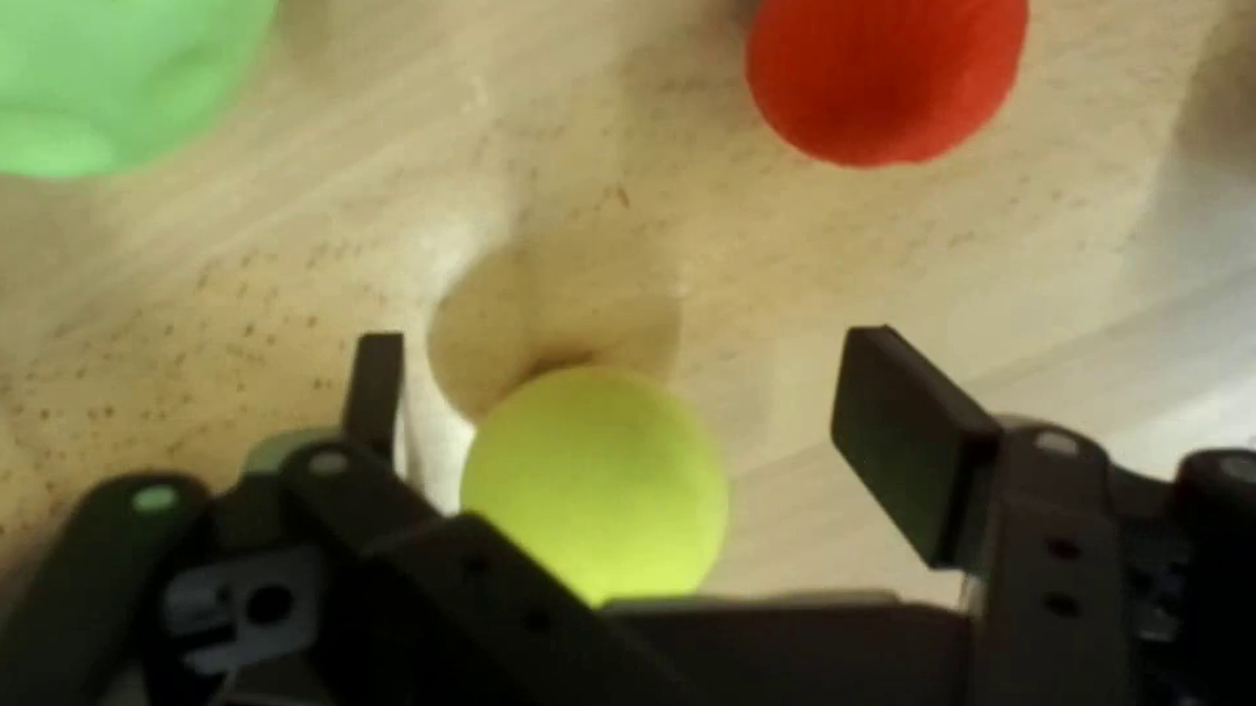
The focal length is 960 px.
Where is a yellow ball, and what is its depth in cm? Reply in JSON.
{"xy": [595, 473], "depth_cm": 18.5}
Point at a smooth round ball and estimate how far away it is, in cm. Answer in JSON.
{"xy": [890, 22], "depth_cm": 14.8}
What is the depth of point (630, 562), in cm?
18.5
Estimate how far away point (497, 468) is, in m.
0.191
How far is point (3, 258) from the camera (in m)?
0.194
